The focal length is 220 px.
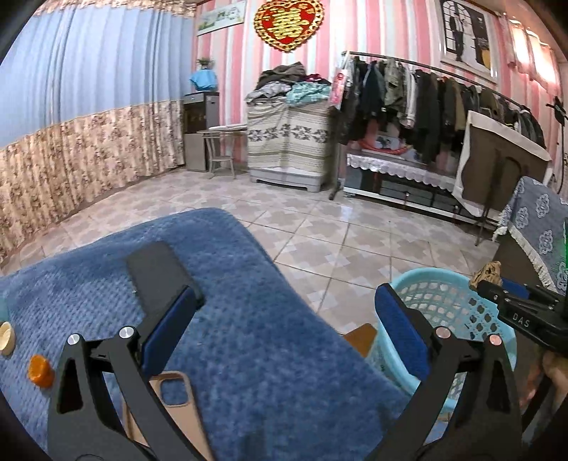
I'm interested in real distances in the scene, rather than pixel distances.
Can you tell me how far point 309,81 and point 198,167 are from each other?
66.86 inches

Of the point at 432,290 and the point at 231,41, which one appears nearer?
the point at 432,290

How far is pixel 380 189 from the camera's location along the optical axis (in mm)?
1832

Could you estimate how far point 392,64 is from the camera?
1226 mm

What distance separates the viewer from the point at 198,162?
257.1cm

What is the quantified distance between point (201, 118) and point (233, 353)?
2.758 meters

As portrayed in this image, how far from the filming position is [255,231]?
4.531 feet

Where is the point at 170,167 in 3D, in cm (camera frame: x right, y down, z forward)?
(-152.1, -78.1, 258.8)

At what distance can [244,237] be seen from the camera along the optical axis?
1.279 feet

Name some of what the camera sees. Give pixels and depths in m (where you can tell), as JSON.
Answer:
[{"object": "tan wad", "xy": [487, 271]}, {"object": "orange bottle cap", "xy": [40, 370]}, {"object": "black phone", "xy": [156, 272], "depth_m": 0.263}, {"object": "cream-coloured cap", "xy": [6, 336]}, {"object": "blue textured blanket", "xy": [247, 336], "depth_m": 0.210}, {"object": "tan phone case", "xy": [174, 390], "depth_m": 0.144}]

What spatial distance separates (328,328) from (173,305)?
19.8cm

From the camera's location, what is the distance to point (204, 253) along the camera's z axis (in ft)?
1.055

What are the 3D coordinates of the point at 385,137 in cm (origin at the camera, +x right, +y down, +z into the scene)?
(101.3, -88.8, 189.9)

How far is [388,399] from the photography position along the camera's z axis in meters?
0.141

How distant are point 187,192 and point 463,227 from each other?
8.829 feet

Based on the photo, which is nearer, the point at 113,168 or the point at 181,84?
the point at 113,168

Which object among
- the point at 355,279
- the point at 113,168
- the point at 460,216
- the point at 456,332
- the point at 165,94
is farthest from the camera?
the point at 165,94

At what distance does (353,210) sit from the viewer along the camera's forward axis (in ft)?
5.673
